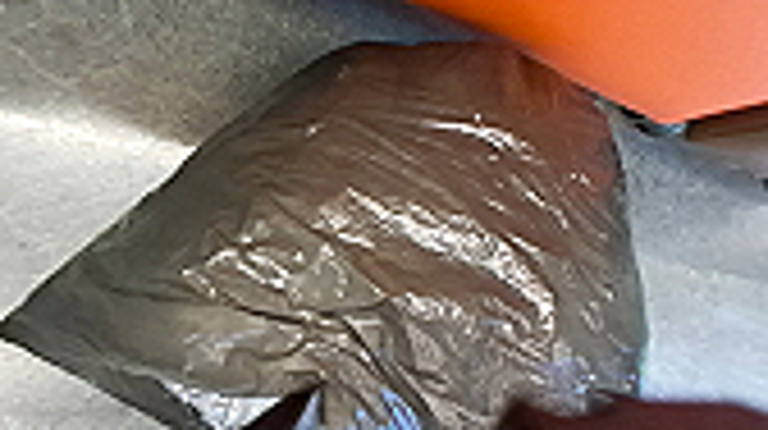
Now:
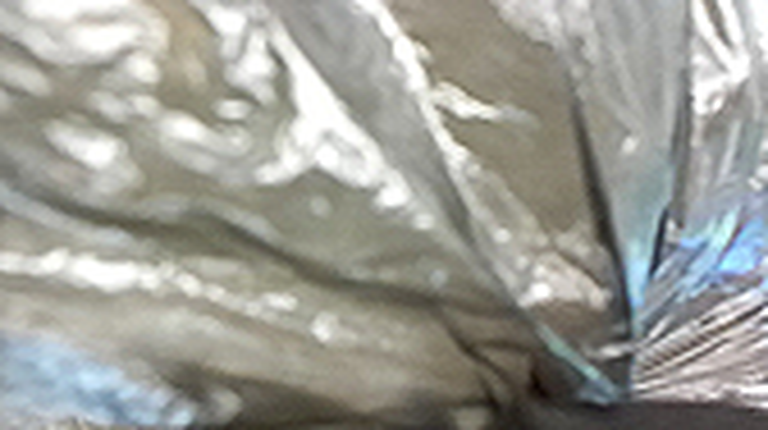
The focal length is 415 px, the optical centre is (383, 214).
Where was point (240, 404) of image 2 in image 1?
out of view
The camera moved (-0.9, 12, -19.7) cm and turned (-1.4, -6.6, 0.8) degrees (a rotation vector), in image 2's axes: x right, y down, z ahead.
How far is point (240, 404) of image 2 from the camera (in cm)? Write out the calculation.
In image 1: out of view, so can't triangulate
Estimated depth ≈ 10.6 cm
